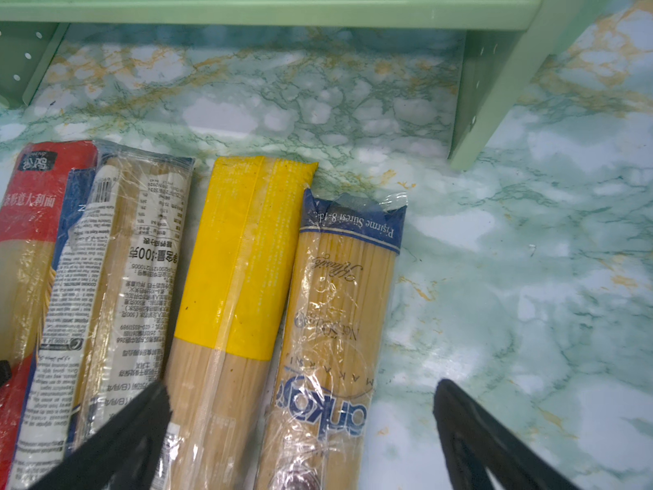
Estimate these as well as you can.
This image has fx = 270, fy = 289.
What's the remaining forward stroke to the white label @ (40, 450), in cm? 2.8 cm
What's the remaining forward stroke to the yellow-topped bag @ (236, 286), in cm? 9.5 cm
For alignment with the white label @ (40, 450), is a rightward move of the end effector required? No
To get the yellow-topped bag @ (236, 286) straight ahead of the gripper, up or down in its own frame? Down
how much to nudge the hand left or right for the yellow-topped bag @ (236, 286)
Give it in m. Left by 0.042 m
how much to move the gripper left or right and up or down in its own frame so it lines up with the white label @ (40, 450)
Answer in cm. Left by 14.6 cm / down by 8.3 cm
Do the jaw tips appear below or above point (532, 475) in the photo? Above
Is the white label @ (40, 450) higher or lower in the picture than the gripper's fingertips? Lower
